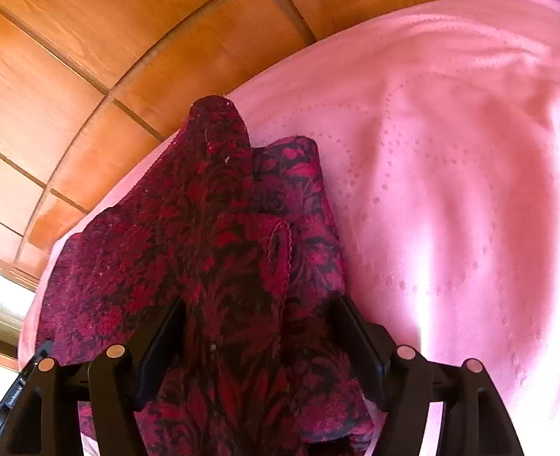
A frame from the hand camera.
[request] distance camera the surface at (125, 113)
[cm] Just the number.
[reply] 47
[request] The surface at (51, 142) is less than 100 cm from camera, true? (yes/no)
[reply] Yes
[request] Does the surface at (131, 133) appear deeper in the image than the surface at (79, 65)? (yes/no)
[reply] Yes
